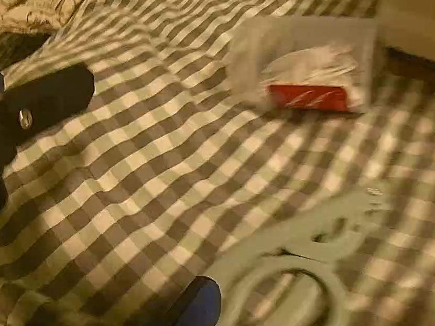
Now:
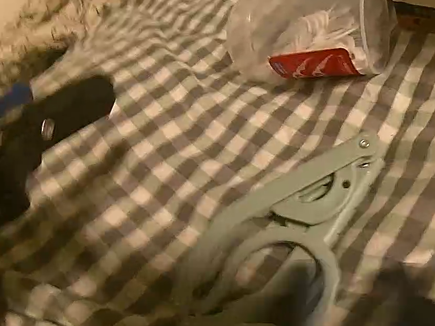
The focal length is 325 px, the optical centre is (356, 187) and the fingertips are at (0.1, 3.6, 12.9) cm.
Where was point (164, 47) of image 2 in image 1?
[156, 57]
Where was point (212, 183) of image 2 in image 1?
[205, 203]
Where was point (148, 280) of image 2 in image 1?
[141, 299]
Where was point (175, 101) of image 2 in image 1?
[169, 116]
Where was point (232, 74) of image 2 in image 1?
[223, 94]
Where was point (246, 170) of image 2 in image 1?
[240, 193]
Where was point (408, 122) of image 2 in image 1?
[394, 162]
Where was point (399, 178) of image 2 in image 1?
[388, 211]
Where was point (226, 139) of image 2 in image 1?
[219, 160]
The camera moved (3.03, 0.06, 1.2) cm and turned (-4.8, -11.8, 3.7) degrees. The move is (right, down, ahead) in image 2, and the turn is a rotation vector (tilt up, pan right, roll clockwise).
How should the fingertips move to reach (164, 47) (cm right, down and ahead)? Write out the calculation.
In image 1: (156, 57)
Lens distortion: large, but it mostly cancels out here
Without the rotation = (156, 57) rotated by (4.8, 11.8, -3.7) degrees = (226, 50)
Disparity in x = 226 - 164 = 62 px
Pixels from centre = 226 - 356 = -130 px
Depth = (focal length · move right - pixels from centre · move ahead) / disparity = (325 · 3.03 - (-130) · 1.2) / 62 = (984.75 - (-156)) / 62 = 1140.75 / 62 = 18.4 cm
Right of the camera ≈ -13.5 cm
Down from the camera ≈ -9.8 cm
From the fingertips = (right, down, depth) - fingertips = (-13.5, -9.8, 18.4) - (0.1, 3.6, 12.9) = (-13.6, -13.4, 5.5) cm
Between the fingers? no
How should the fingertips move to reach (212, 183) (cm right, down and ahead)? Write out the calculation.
In image 1: (205, 203)
Lens distortion: large, but it mostly cancels out here
Without the rotation = (205, 203) rotated by (4.8, 11.8, -3.7) degrees = (281, 182)
Disparity in x = 281 - 212 = 69 px
Pixels from centre = 281 - 356 = -75 px
Depth = (focal length · move right - pixels from centre · move ahead) / disparity = (325 · 3.03 - (-75) · 1.2) / 69 = (984.75 - (-90)) / 69 = 1074.75 / 69 = 15.6 cm
Right of the camera ≈ -7.5 cm
Down from the camera ≈ -0.2 cm
From the fingertips = (right, down, depth) - fingertips = (-7.5, -0.2, 15.6) - (0.1, 3.6, 12.9) = (-7.6, -3.8, 2.7) cm
Between the fingers? no
